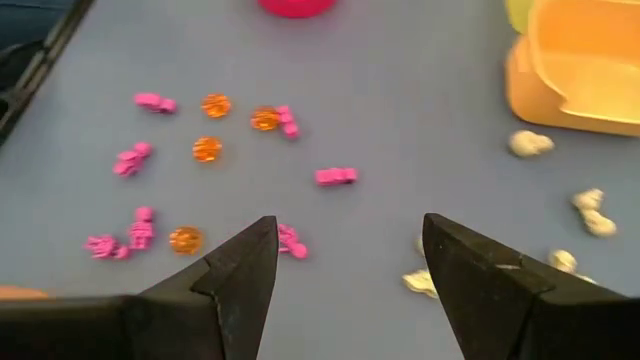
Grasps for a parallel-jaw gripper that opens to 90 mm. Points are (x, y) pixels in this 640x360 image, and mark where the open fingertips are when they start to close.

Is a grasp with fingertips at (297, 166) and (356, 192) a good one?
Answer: No

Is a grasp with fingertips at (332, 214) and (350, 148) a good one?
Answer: Yes

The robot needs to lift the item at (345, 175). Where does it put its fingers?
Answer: [[334, 161], [337, 196]]

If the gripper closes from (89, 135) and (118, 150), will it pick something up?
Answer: No

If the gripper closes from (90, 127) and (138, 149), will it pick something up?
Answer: No

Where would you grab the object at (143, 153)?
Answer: [[108, 152], [161, 172]]

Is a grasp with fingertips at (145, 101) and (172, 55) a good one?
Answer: No

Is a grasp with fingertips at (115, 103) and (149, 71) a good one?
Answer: No

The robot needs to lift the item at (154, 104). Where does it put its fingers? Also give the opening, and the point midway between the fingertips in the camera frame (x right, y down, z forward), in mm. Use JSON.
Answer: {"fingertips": [[151, 121], [165, 91]], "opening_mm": 33, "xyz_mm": [-153, -69, 308]}

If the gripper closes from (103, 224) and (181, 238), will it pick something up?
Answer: No

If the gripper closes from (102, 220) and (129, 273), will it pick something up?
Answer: Yes

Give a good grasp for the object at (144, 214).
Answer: [[105, 273], [158, 202]]

